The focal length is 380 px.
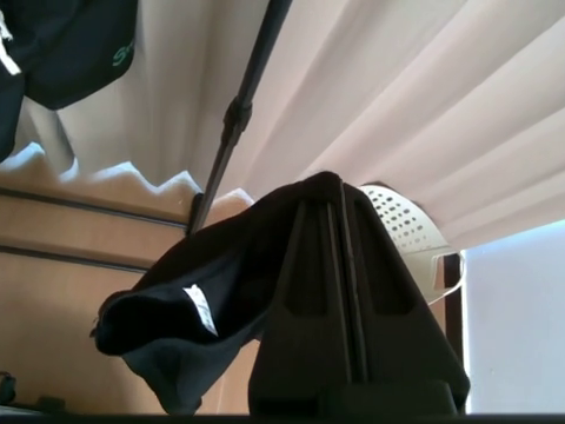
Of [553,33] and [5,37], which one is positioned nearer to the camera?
[5,37]

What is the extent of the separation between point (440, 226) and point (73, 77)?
3.677 ft

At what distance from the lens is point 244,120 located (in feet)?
1.669

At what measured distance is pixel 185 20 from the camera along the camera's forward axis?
670 millimetres

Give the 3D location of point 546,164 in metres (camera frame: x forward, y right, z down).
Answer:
(0.863, 0.627, -0.113)

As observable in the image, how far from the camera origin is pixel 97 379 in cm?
106.0

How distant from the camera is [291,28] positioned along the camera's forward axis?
0.616 m

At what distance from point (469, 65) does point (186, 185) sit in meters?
0.950

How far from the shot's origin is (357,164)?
1024 millimetres

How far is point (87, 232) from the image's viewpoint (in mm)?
1175

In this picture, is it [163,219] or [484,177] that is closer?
[484,177]

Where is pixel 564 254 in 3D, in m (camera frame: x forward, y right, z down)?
(1.061, 0.826, 0.126)

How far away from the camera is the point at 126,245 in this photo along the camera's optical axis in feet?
3.929

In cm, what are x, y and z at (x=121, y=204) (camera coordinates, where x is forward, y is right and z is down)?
(123.5, -50.5, -2.4)

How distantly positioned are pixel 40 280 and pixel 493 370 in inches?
55.51

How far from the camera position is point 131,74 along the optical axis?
77.2 centimetres

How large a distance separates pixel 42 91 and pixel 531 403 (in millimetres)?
1392

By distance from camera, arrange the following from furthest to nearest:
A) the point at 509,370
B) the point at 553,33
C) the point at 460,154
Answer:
1. the point at 509,370
2. the point at 460,154
3. the point at 553,33

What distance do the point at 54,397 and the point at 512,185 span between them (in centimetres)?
132.0

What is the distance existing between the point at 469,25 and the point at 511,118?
28.0cm

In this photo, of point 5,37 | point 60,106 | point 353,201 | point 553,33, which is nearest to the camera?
point 353,201

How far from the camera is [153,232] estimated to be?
1234 millimetres

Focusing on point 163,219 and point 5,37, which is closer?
point 5,37
